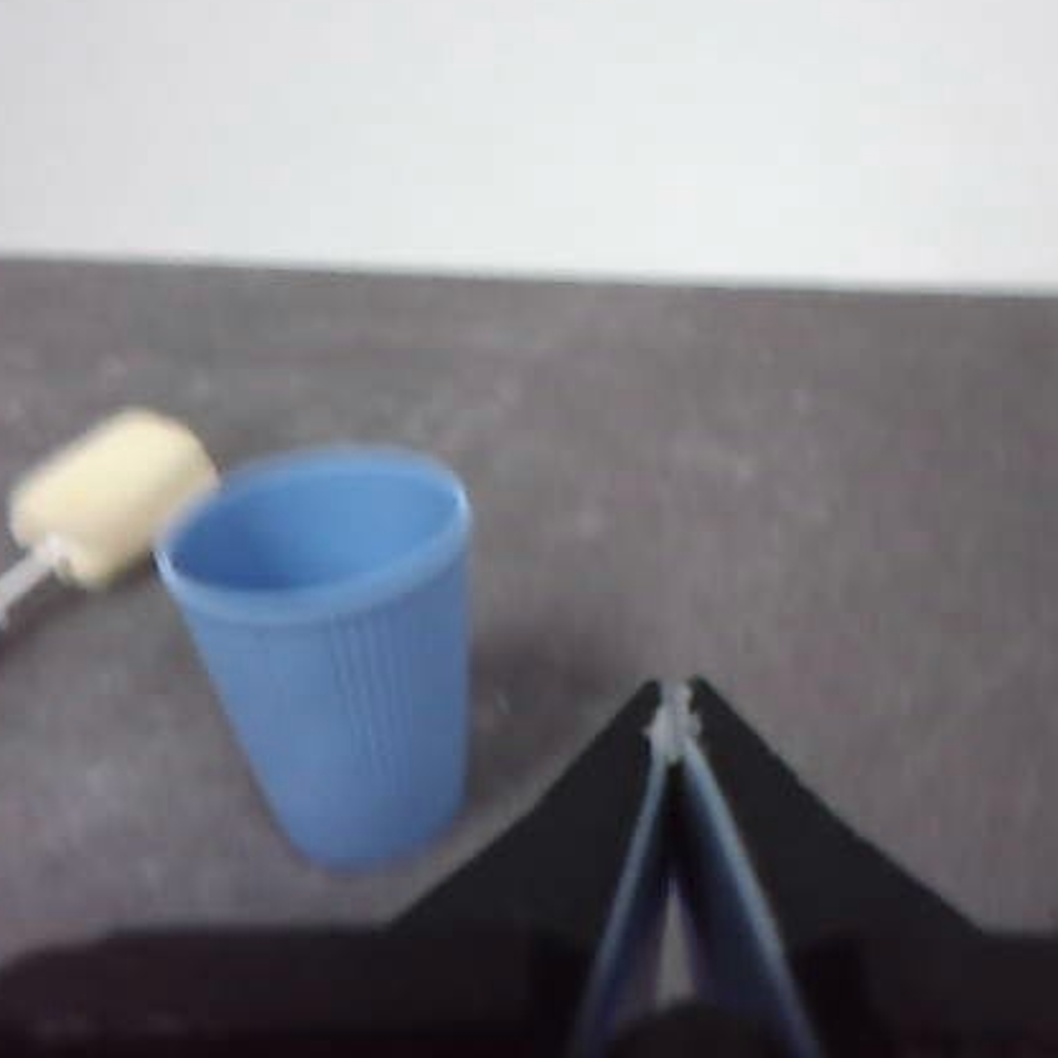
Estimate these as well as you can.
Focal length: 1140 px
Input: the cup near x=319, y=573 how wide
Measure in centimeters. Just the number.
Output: 7.1
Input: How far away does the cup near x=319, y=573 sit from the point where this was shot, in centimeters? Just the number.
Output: 36.2
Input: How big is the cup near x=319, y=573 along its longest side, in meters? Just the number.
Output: 0.122
